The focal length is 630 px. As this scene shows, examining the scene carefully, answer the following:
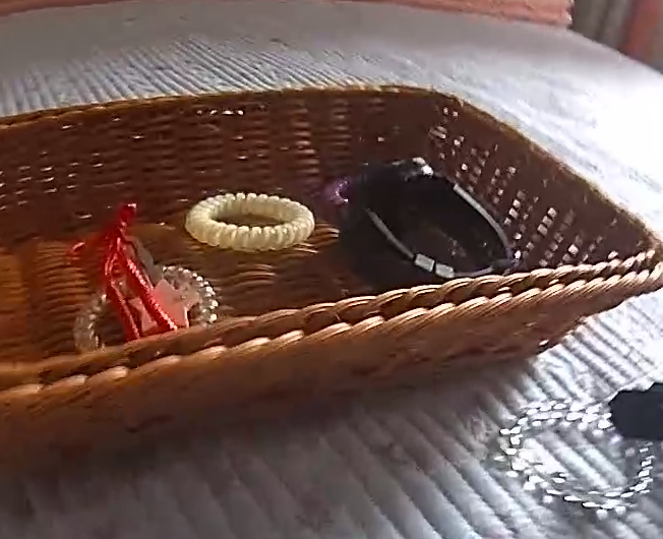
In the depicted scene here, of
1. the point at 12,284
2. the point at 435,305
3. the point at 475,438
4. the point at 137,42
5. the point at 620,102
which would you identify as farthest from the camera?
the point at 620,102

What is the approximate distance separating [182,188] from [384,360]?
0.150 metres

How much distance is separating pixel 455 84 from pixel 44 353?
56.1 centimetres

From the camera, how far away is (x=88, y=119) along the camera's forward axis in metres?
0.270

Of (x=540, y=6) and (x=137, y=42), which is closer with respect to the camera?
(x=137, y=42)

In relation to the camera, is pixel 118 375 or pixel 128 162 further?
pixel 128 162

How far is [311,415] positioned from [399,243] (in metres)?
0.073

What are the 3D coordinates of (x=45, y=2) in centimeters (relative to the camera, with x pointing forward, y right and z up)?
(89.0, -46.0, 46.2)

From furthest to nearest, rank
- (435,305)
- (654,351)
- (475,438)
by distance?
(654,351)
(475,438)
(435,305)

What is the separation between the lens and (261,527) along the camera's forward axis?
17.1 cm

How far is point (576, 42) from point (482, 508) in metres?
1.349

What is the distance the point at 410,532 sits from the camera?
0.577 feet

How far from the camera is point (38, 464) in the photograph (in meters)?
0.172

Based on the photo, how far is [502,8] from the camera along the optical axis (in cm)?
134.9

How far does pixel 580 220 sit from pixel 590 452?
0.107 meters

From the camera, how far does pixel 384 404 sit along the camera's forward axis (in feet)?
0.731

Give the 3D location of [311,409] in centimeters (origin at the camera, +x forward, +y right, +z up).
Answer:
(21.4, -0.7, -4.8)

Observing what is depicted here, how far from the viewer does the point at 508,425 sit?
0.224 meters

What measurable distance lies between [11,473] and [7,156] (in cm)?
15.1

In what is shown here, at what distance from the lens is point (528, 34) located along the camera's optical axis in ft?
3.940

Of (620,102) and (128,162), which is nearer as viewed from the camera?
(128,162)

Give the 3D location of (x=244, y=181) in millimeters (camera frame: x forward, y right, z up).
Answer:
(313, -43, 45)

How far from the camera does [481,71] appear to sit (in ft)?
2.448
